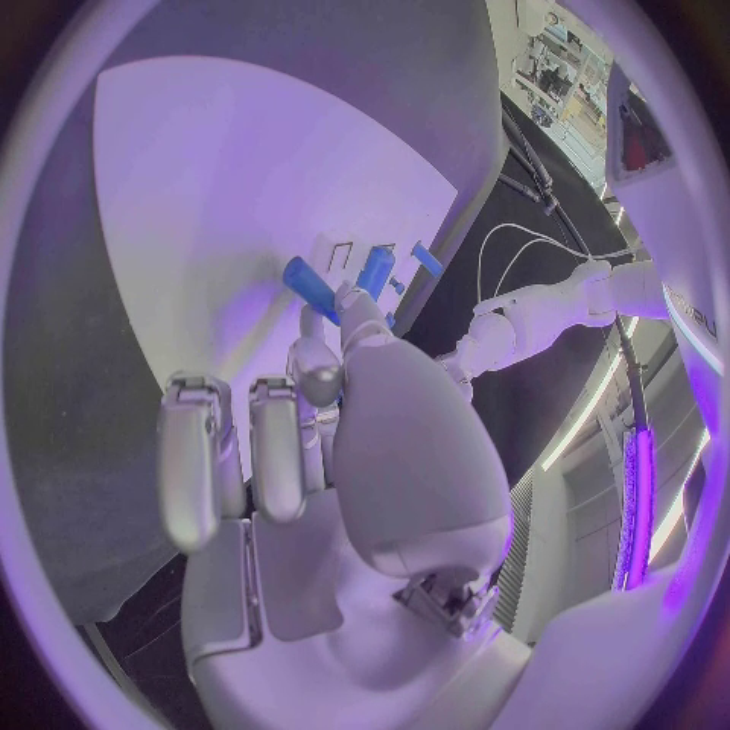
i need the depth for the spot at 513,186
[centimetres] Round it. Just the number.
45

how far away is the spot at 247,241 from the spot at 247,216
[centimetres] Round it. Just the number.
1

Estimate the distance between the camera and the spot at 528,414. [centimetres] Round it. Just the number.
87

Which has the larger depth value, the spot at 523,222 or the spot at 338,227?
spot at 523,222

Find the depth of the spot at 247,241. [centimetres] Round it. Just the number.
8

